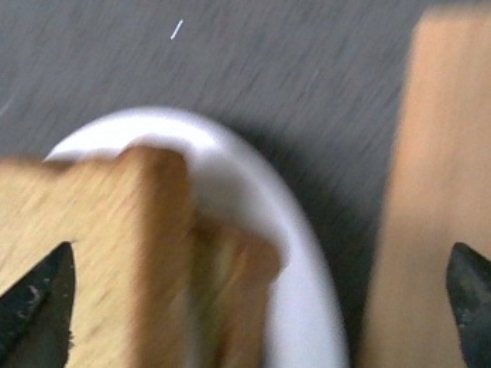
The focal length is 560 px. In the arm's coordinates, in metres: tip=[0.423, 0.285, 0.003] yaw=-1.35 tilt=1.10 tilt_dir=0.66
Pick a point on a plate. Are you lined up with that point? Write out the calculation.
Plate: at (308, 308)
Where the gripper would land, going straight down: (417, 303)
Offset right in the picture ~ -0.032 m
Offset up in the picture ~ 0.000 m
Picture right, in the arm's axes = (cos(yaw), sin(yaw)) = (cos(-1.35), sin(-1.35)) = (0.219, -0.976)
Picture up, in the arm's axes = (-sin(yaw), cos(yaw)) = (0.976, 0.219)
Move = offset right * picture right + offset up * picture up = -0.032 * (0.219, -0.976) + 0.000 * (0.976, 0.219) = (-0.007, 0.031) m
Target = tip + move = (0.423, 0.285) + (-0.007, 0.031) = (0.416, 0.316) m
Length of the move = sqrt((-0.007)**2 + 0.031**2) = 0.032 m
Lined up (within 0.02 m)? 0.032 >= 0.02, so no
